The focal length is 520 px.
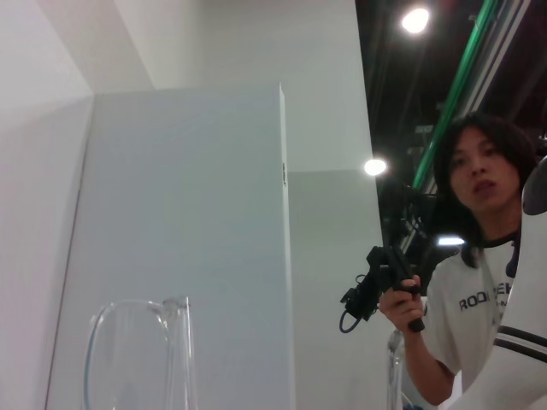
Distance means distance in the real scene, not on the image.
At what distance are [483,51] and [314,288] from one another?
1825 mm

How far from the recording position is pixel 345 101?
2144 millimetres

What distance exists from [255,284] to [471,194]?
527mm

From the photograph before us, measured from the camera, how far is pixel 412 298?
915 millimetres

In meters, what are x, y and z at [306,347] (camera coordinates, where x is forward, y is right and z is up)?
(1.750, 0.130, -0.470)

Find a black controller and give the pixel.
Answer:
(380, 283)

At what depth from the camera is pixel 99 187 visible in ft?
3.067

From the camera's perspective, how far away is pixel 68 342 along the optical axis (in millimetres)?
819

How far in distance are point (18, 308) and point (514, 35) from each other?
2635 mm

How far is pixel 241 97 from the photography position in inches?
39.71

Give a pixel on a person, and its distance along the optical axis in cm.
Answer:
[479, 257], 109.4 cm

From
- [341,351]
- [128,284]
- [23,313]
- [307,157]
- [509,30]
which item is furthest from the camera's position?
[509,30]

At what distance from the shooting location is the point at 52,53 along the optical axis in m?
0.878

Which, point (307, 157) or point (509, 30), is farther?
point (509, 30)

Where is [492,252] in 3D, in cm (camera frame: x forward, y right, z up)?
(106.9, 45.8, -9.2)

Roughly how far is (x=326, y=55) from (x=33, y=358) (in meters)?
1.835

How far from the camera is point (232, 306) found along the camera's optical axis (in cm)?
82.9

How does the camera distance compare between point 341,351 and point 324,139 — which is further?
point 324,139

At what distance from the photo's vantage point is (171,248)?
0.876 m
